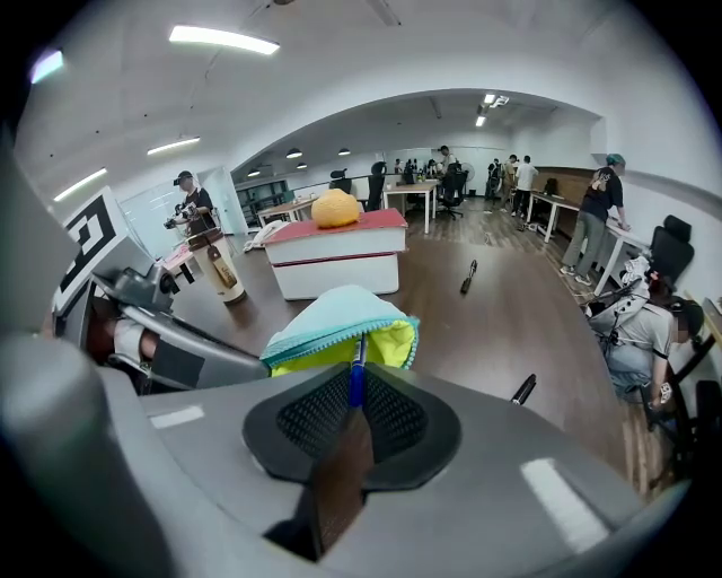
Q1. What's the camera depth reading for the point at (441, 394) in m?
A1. 0.06 metres.

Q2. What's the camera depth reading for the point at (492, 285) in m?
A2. 0.31 metres.

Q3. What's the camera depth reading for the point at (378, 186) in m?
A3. 1.98 metres.

